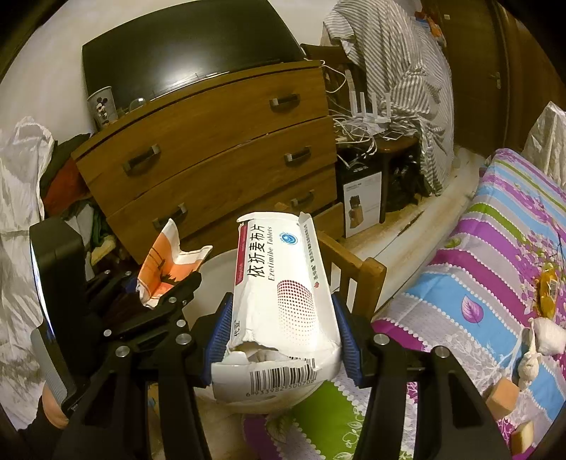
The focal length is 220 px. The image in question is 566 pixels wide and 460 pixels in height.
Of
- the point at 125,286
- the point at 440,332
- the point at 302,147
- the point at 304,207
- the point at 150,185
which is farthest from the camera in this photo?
the point at 304,207

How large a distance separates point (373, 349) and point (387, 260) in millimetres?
957

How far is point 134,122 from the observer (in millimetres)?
379

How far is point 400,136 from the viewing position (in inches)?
34.84

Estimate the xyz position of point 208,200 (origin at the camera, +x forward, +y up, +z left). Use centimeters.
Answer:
(59.8, 12.1, 21.3)

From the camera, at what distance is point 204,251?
0.218 m

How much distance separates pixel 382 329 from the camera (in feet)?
0.838

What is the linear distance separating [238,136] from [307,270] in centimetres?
54.4

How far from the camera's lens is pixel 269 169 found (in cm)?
65.2

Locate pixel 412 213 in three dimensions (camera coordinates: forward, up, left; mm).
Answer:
(1088, 164, -746)

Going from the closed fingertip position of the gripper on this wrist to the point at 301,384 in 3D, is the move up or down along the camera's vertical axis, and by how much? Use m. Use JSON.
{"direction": "down", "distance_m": 0.026}

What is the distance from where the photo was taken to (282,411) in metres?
0.207

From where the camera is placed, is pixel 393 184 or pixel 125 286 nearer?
pixel 125 286

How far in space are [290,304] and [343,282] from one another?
0.882ft

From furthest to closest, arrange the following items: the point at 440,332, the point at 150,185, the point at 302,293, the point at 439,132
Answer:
the point at 439,132 → the point at 150,185 → the point at 440,332 → the point at 302,293

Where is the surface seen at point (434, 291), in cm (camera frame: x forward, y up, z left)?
(25.6, -7.2, -22.3)

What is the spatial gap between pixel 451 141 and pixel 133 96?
1918mm

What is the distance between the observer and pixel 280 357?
8.3 centimetres

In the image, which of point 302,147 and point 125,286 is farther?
point 302,147

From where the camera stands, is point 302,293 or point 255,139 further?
point 255,139

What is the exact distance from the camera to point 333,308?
104 mm

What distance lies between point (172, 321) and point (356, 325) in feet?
0.413

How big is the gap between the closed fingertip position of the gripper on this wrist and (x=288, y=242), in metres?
0.038

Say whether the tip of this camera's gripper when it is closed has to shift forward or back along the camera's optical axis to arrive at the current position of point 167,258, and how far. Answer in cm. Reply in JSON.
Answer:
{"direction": "forward", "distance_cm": 7.2}

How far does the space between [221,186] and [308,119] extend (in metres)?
0.359

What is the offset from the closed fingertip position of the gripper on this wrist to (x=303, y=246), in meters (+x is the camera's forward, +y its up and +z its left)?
(0.013, 0.034, -0.012)

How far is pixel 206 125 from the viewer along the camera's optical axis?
1.600 feet
